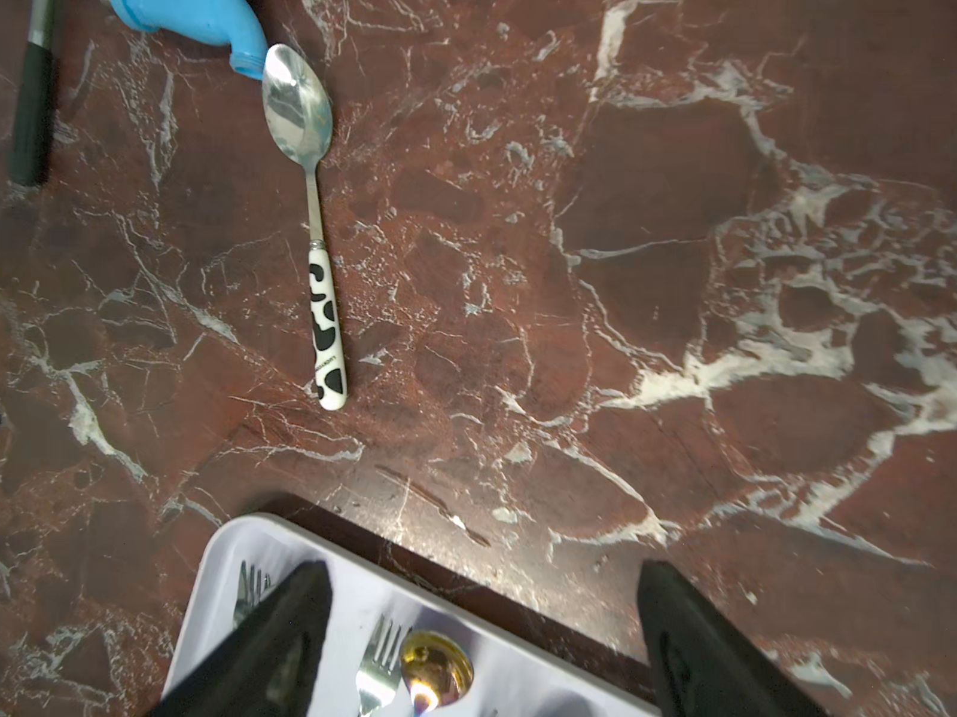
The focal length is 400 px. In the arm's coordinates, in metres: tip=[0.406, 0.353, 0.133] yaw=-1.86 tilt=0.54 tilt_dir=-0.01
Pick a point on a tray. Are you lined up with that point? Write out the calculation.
Tray: pixel (524, 683)
Spot straight below the gripper: (518, 469)
Error right in the picture ≈ 0.003 m
Error up in the picture ≈ -0.101 m
Picture right, in the arm's axes = (cos(yaw), sin(yaw)) = (cos(-1.86), sin(-1.86)) = (-0.285, -0.958)
Picture up, in the arm's axes = (-sin(yaw), cos(yaw)) = (0.958, -0.285)
Move = error right · picture right + error up · picture up = 0.003 · (-0.285, -0.958) + (-0.101) · (0.958, -0.285) = (-0.098, 0.026) m
Target = tip + move = (0.406, 0.353) + (-0.098, 0.026) = (0.308, 0.379) m
Distance to move = √((-0.098)² + 0.026²) = 0.101 m
Lined up (within 0.02 m)? 0.101 ≥ 0.02, so no
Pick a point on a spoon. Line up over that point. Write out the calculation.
Spoon: pixel (296, 106)
Spot straight below the gripper: (518, 469)
Error right in the picture ≈ -0.117 m
Error up in the picture ≈ 0.178 m
Picture right, in the arm's axes = (cos(yaw), sin(yaw)) = (cos(-1.86), sin(-1.86)) = (-0.285, -0.958)
Picture up, in the arm's axes = (-sin(yaw), cos(yaw)) = (0.958, -0.285)
Move = error right · picture right + error up · picture up = -0.117 · (-0.285, -0.958) + 0.178 · (0.958, -0.285) = (0.204, 0.061) m
Target = tip + move = (0.406, 0.353) + (0.204, 0.061) = (0.610, 0.414) m
Distance to move = √(0.204² + 0.061²) = 0.213 m
Lined up before moving (within 0.02 m)? 0.213 ≥ 0.02, so no
